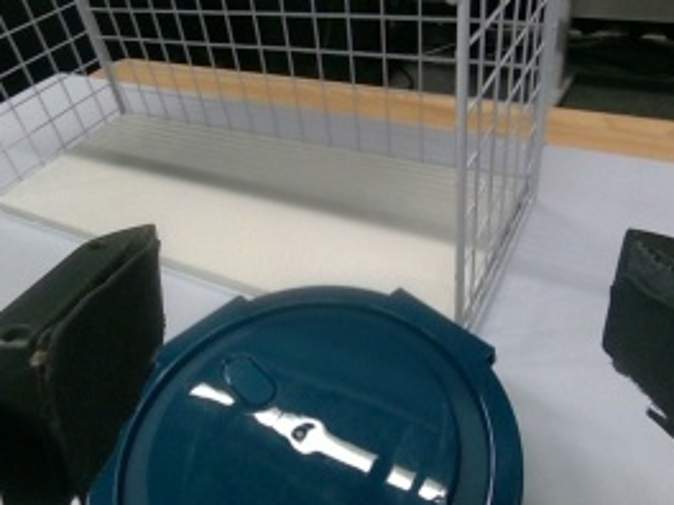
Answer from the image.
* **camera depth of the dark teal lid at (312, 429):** 19.7 cm.
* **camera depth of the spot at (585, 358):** 28.4 cm.
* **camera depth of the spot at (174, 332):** 33.4 cm.
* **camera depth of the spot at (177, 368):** 22.6 cm.
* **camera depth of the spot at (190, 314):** 34.3 cm.
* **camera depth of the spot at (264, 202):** 39.8 cm.
